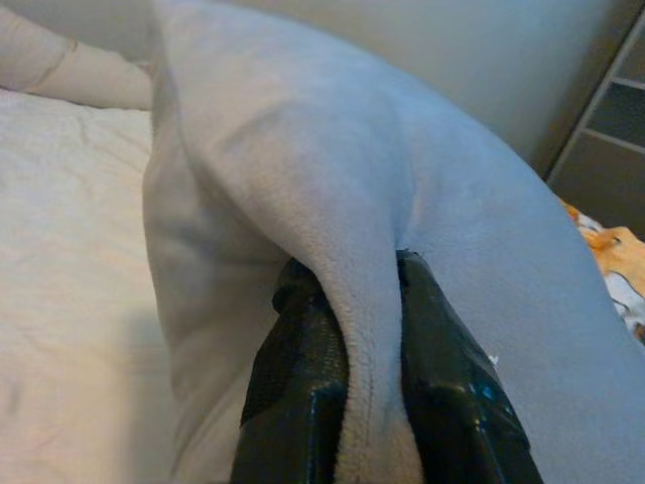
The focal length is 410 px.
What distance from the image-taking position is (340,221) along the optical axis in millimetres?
69

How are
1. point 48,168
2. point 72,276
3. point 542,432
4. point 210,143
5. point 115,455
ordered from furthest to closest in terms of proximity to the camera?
1. point 48,168
2. point 72,276
3. point 115,455
4. point 210,143
5. point 542,432

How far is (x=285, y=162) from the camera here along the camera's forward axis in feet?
0.261

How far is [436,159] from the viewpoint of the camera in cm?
12.6

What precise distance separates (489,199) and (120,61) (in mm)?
1137

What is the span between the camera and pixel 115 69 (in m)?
0.986

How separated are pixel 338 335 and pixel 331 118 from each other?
54mm

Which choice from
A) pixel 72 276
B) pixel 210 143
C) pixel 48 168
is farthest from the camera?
pixel 48 168

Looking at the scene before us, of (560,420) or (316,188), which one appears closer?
(316,188)

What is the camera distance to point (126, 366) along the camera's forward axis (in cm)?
38.7

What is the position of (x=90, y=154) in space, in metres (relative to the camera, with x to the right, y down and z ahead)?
(-0.428, -0.161, 0.751)

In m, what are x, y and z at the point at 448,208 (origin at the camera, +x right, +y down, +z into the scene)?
(0.036, -0.010, 0.120)

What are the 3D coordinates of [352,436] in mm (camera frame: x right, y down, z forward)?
(4, 26, 57)

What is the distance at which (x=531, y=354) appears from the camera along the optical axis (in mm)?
105

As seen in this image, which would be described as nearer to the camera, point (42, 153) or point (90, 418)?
point (90, 418)

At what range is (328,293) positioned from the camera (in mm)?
64

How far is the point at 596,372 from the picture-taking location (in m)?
0.107

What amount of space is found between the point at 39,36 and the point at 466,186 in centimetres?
110.6

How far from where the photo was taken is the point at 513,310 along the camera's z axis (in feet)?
0.365

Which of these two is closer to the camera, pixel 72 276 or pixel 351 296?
pixel 351 296

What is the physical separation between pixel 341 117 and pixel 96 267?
488 mm

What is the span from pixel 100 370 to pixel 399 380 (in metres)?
0.392

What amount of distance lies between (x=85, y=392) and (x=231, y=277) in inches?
12.38
